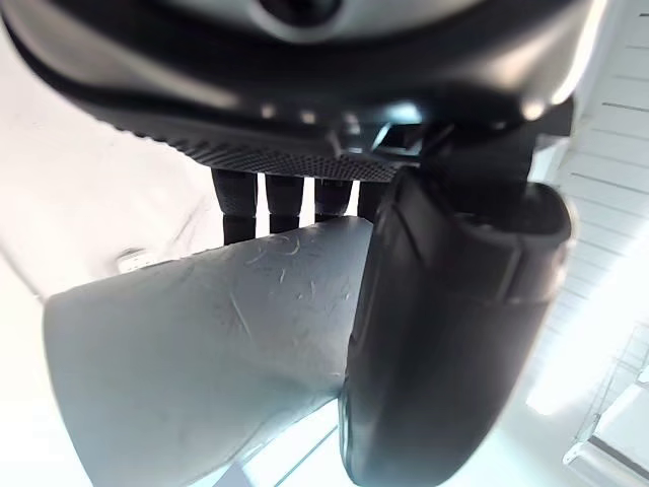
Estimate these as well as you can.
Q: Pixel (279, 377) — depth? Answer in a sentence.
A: Its depth is about 0.092 metres.
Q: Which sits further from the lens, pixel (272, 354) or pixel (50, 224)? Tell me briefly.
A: Pixel (50, 224), I'd say.
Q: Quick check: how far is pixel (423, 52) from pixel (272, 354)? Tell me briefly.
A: Around 0.084 metres.
